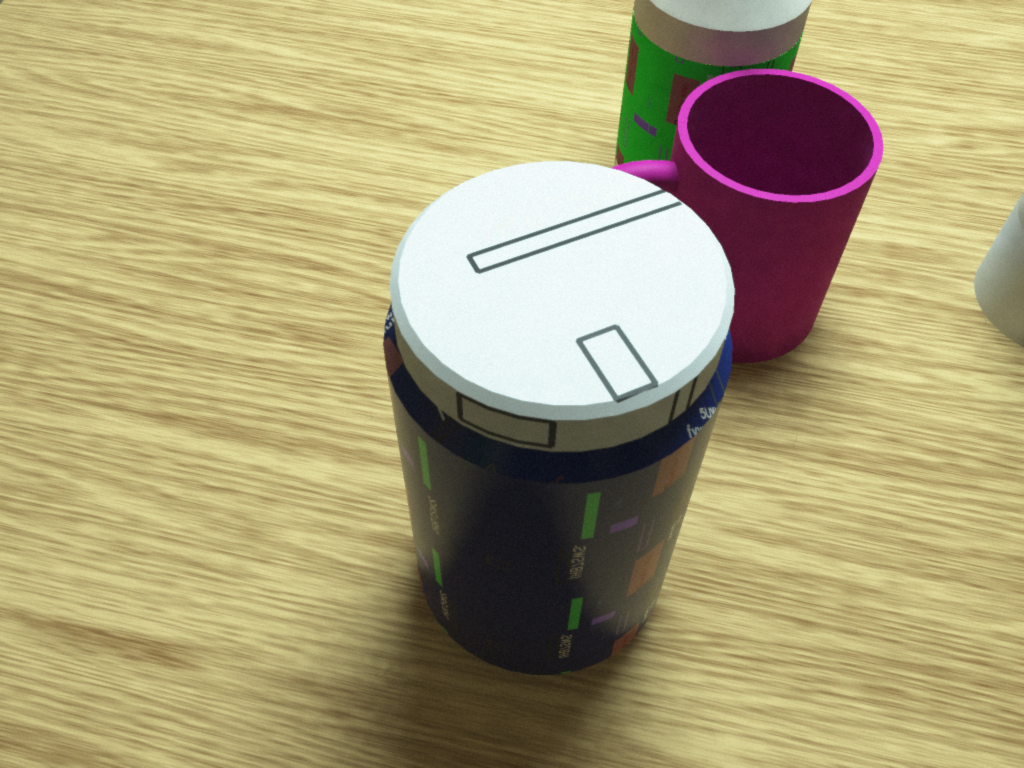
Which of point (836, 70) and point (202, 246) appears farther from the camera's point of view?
point (836, 70)

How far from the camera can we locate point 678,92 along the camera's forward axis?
34.3cm

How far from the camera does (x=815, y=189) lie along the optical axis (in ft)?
1.15

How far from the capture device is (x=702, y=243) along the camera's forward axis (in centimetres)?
20.2

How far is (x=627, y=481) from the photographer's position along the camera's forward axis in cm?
19.5

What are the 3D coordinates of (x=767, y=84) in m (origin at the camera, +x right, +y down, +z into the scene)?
(0.088, -0.103, 0.331)

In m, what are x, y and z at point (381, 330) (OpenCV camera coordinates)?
(-0.049, -0.020, 0.364)

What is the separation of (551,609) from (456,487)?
0.179 ft

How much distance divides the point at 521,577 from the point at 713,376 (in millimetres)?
67

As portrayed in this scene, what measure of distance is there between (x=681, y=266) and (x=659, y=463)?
0.134ft

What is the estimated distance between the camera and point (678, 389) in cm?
18.2

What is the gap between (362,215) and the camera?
0.40m

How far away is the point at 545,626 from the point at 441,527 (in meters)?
0.04

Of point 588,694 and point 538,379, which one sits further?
point 588,694

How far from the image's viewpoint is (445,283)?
0.640 feet

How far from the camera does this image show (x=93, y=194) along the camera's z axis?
0.41 metres

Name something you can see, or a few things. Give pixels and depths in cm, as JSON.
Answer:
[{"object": "mug", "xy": [774, 155], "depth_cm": 35.4}]
